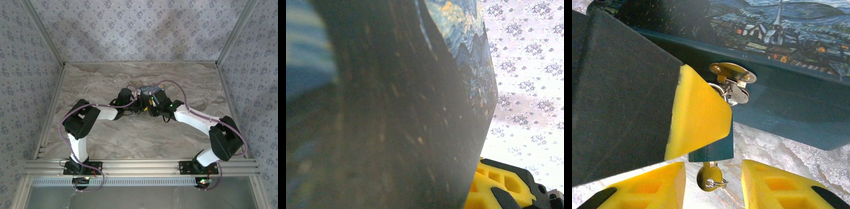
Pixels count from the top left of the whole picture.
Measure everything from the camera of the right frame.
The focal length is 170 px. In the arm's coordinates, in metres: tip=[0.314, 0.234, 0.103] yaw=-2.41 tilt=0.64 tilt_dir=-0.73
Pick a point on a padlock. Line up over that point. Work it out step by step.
Padlock: pixel (712, 151)
Going straight down, the gripper lands at: (713, 169)
Gap right in the image ≈ -0.001 m
Gap up in the image ≈ 0.010 m
Image right, in the arm's axes = (cos(yaw), sin(yaw)) = (cos(-2.41), sin(-2.41)) = (-0.744, -0.668)
Image up, in the arm's axes = (-sin(yaw), cos(yaw)) = (0.668, -0.744)
Move = gap right × image right + gap up × image up = -0.001 × (-0.744, -0.668) + 0.010 × (0.668, -0.744) = (0.007, -0.007) m
New position = tip + move = (0.314, 0.234) + (0.007, -0.007) = (0.321, 0.227) m
Length of the move = √(0.007² + (-0.007)²) = 0.010 m
Already lined up (within 0.02 m)? 0.010 < 0.02, so yes
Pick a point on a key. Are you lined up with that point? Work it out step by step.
Key: pixel (709, 176)
Going straight down, the gripper lands at: (713, 169)
Gap right in the image ≈ -0.003 m
Gap up in the image ≈ -0.004 m
Image right, in the arm's axes = (cos(yaw), sin(yaw)) = (cos(-2.41), sin(-2.41)) = (-0.744, -0.668)
Image up, in the arm's axes = (-sin(yaw), cos(yaw)) = (0.668, -0.744)
Move = gap right × image right + gap up × image up = -0.003 × (-0.744, -0.668) + (-0.004) × (0.668, -0.744) = (0.000, 0.005) m
New position = tip + move = (0.314, 0.234) + (0.000, 0.005) = (0.314, 0.239) m
Length of the move = √(0.000² + 0.005²) = 0.005 m
Lined up (within 0.02 m)? 0.005 < 0.02, so yes
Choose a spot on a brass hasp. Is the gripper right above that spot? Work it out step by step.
Brass hasp: pixel (733, 73)
Going straight down, the gripper lands at: (713, 169)
Gap right in the image ≈ 0.012 m
Gap up in the image ≈ 0.050 m
Image right, in the arm's axes = (cos(yaw), sin(yaw)) = (cos(-2.41), sin(-2.41)) = (-0.744, -0.668)
Image up, in the arm's axes = (-sin(yaw), cos(yaw)) = (0.668, -0.744)
Move = gap right × image right + gap up × image up = 0.012 × (-0.744, -0.668) + 0.050 × (0.668, -0.744) = (0.024, -0.045) m
New position = tip + move = (0.314, 0.234) + (0.024, -0.045) = (0.338, 0.189) m
Length of the move = √(0.024² + (-0.045)²) = 0.051 m
Lined up (within 0.02 m)? 0.051 ≥ 0.02, so no
